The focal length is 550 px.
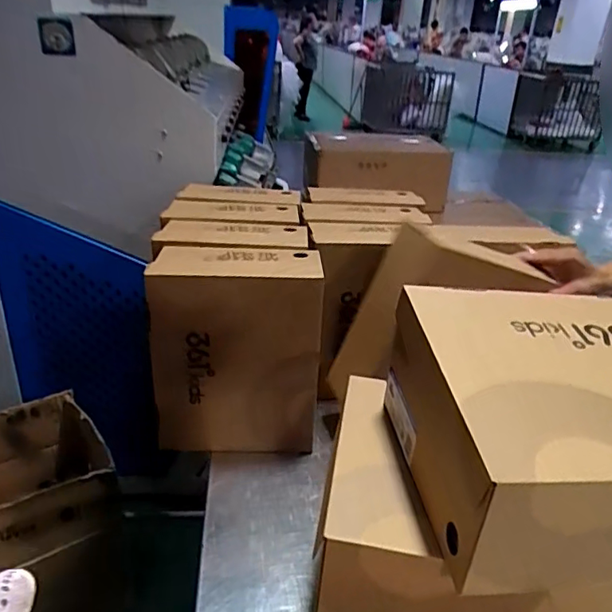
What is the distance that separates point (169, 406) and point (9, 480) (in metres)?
0.836

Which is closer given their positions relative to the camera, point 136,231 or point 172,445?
point 172,445

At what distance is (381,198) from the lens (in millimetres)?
1125

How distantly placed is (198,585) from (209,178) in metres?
0.858

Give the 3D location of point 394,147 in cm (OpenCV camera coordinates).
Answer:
(42.3, -75.9, 261.8)

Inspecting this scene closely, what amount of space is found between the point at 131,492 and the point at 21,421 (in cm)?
40.0

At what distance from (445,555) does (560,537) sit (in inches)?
3.66

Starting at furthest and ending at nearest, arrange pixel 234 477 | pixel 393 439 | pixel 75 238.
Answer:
pixel 75 238
pixel 234 477
pixel 393 439

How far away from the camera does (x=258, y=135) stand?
7.187ft

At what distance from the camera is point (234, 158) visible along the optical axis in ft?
5.819

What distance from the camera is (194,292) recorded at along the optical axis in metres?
0.752

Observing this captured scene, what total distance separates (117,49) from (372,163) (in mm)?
1765

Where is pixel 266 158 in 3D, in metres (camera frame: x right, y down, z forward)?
(-0.144, -0.538, 1.995)

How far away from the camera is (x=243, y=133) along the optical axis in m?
1.913

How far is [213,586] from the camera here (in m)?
0.675

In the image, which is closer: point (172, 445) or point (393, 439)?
point (393, 439)

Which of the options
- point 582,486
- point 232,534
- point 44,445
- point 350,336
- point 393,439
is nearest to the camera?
point 582,486

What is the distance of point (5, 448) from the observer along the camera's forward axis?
137.5 cm

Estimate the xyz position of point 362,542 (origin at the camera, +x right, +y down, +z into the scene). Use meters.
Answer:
(0.049, 0.202, 0.466)

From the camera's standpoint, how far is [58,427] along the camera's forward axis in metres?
1.371

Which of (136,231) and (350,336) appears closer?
(350,336)

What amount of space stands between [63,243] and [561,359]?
44.37 inches

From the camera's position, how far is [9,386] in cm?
144.6
